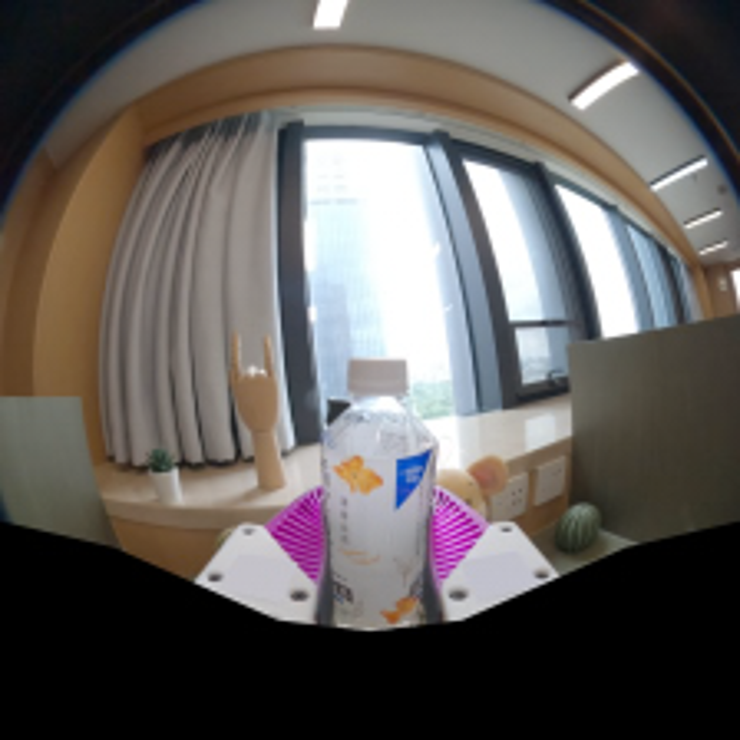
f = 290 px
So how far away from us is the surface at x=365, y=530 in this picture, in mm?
100 mm

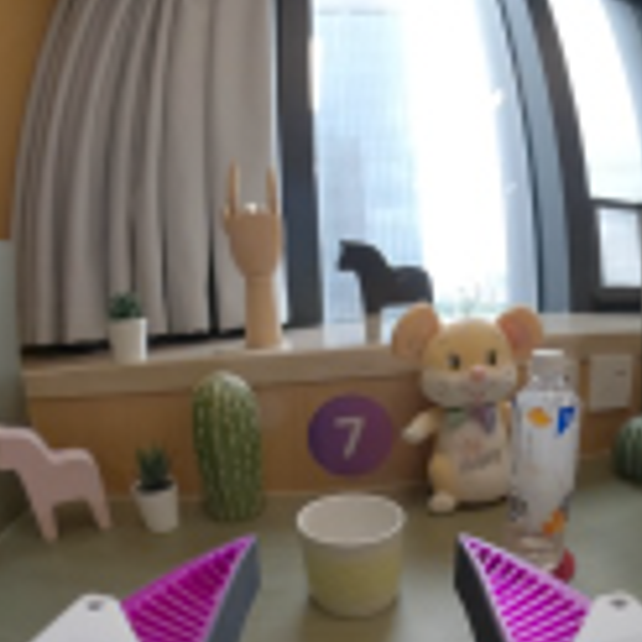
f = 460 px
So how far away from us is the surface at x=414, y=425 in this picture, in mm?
542 mm

